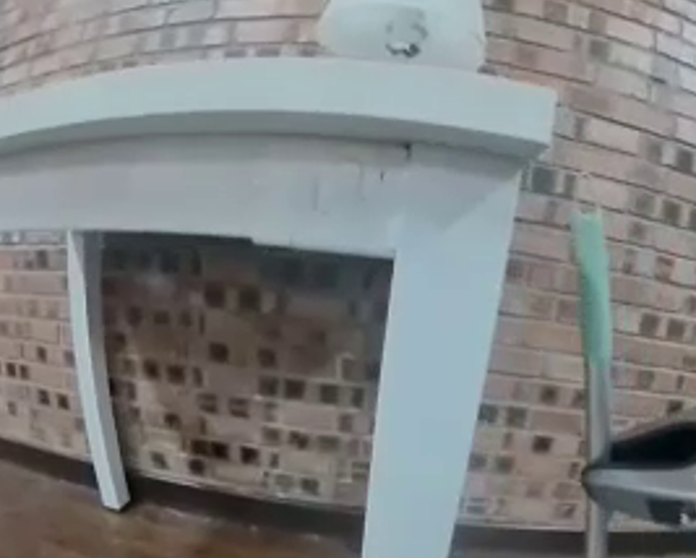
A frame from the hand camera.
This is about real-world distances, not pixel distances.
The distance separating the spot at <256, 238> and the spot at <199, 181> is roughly 0.043 meters.
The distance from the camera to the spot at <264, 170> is 0.193 meters.
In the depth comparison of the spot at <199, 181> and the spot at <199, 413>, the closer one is the spot at <199, 181>.
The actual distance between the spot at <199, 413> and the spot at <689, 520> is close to 0.920 meters.
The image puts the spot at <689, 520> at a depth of 0.139 meters.
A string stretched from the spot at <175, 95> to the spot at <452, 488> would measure 0.228 meters.
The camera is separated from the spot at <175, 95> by 0.170 meters.
